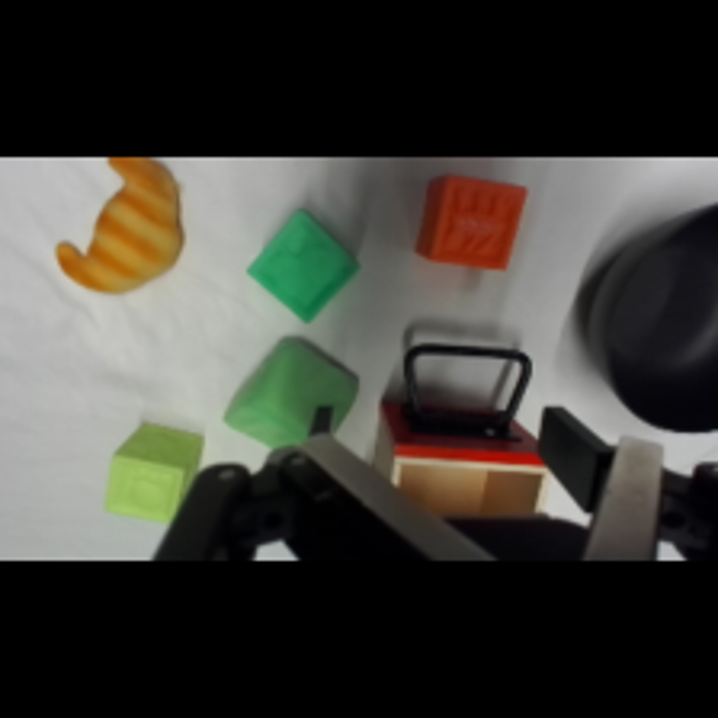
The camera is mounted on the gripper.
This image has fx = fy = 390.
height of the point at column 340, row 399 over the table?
It's 2.1 centimetres up.
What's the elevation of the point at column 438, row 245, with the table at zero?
Its height is 5.1 centimetres.
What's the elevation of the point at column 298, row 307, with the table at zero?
It's 5.0 centimetres up.
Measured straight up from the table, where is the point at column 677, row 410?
It's 5.6 centimetres up.
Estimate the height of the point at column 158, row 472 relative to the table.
Its height is 5.1 centimetres.
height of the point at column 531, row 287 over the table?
It's 0.0 centimetres up.
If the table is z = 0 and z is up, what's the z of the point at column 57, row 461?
Its height is 0.0 centimetres.
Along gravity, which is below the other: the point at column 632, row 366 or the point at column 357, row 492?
It's the point at column 632, row 366.
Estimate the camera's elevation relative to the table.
It's 32.6 centimetres up.
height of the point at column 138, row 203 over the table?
It's 2.1 centimetres up.
